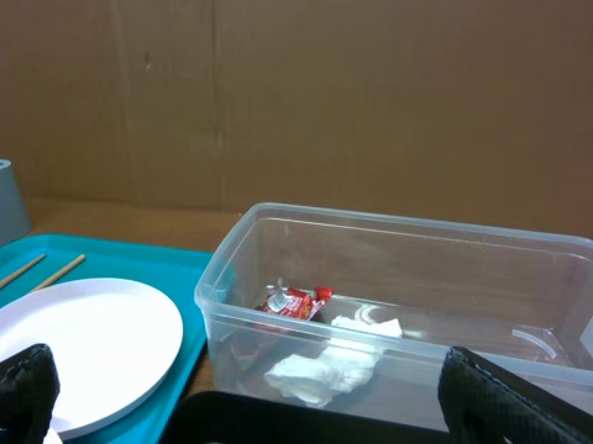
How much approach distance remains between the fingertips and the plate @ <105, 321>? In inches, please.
9.2
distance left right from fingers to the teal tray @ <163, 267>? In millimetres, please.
left: 102
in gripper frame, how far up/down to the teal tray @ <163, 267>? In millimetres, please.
down: 182
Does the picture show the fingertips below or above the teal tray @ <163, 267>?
below
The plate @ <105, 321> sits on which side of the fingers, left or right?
left
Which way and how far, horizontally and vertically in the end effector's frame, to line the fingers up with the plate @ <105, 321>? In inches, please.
left: 5.3; down: 6.9
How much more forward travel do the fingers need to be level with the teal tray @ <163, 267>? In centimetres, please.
34.6
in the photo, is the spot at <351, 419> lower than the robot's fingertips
yes
